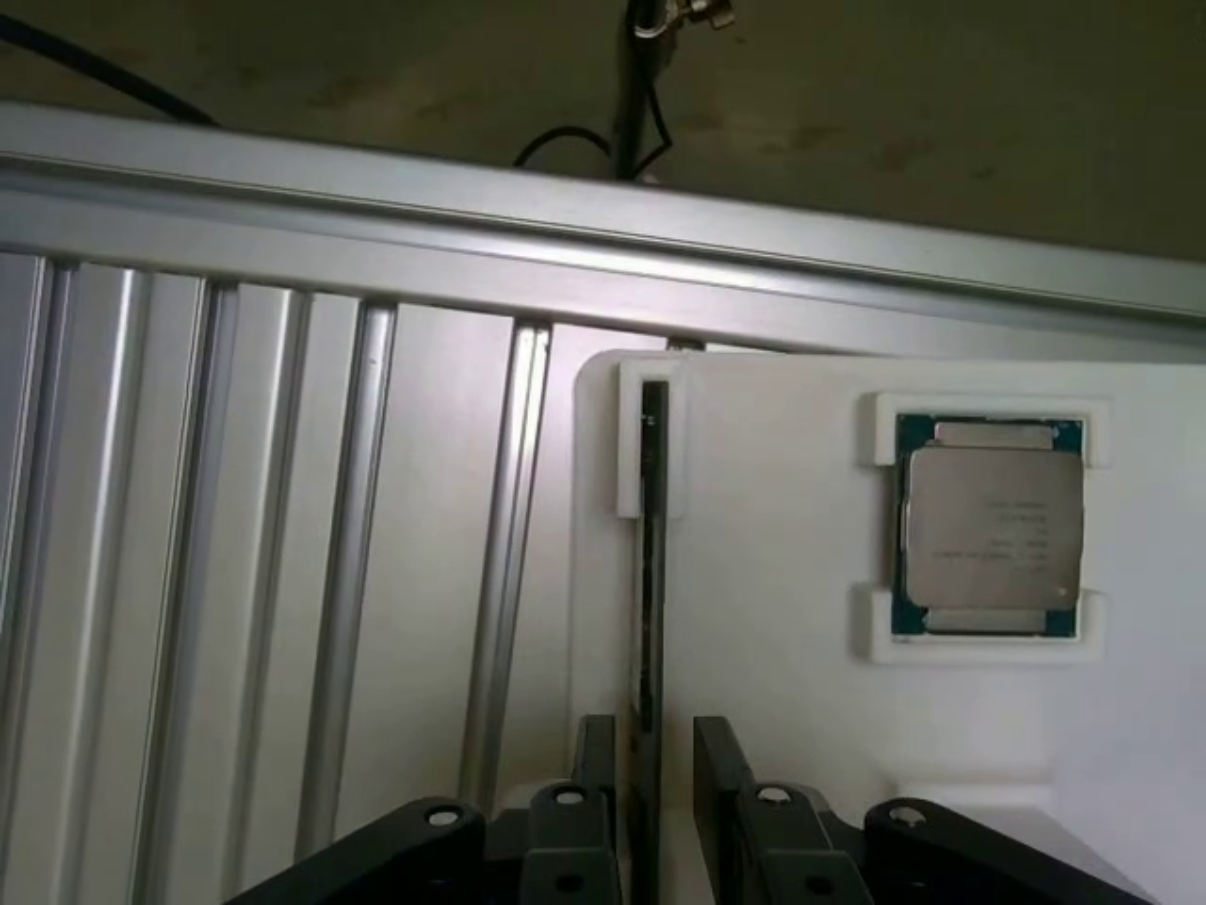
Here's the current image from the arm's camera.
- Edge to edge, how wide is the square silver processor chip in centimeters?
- 4.2 centimetres
